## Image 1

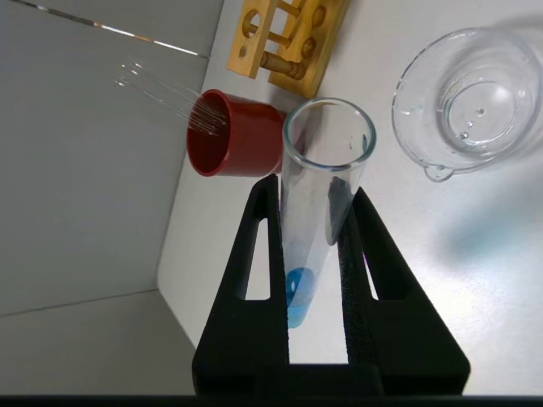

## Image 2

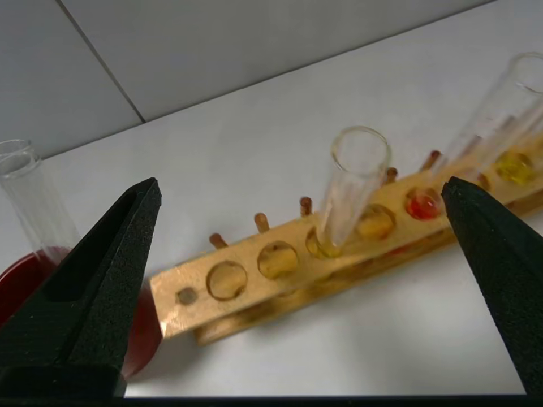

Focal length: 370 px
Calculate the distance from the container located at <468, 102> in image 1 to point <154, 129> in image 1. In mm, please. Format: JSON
{"value_mm": 403}
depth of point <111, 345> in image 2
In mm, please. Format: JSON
{"value_mm": 83}
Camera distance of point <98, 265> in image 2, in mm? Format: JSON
{"value_mm": 83}
